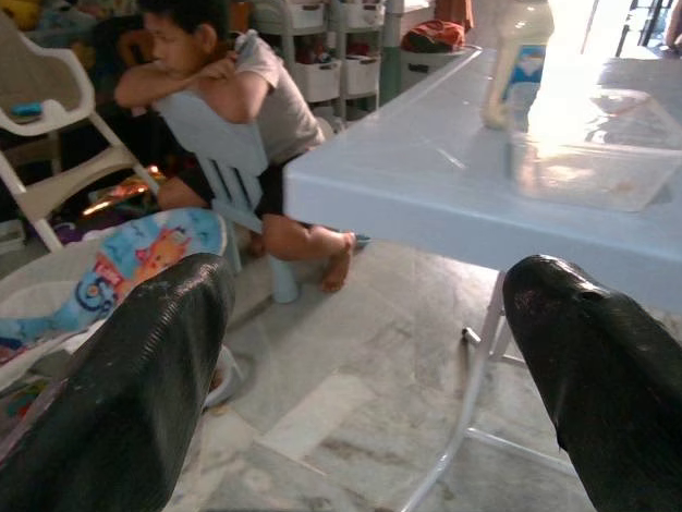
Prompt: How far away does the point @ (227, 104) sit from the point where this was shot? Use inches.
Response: Roughly 35.6in.

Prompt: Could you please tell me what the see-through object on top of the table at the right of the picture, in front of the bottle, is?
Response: It is a clear plastic container.

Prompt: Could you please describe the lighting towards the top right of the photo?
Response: It is very bright and looks washed out there.

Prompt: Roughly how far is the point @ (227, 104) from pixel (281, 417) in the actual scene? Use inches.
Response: The distance is about 27.6in.

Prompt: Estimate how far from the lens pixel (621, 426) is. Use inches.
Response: 2.5in or so.

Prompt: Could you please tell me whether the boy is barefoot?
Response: Yes, the boy is barefoot.

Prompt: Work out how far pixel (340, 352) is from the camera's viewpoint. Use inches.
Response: Roughly 46.9in.

